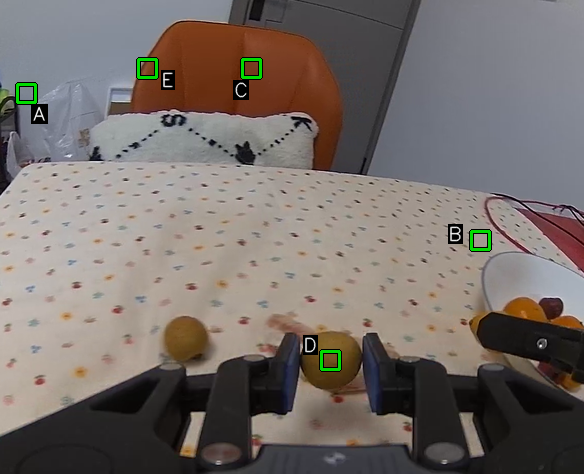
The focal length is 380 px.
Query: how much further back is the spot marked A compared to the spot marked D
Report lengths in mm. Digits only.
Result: 1276
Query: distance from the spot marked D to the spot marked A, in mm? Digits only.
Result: 1974
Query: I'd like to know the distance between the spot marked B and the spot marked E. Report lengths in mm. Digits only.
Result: 690
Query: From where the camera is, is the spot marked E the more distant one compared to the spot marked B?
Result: Yep
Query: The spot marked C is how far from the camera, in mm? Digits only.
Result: 830
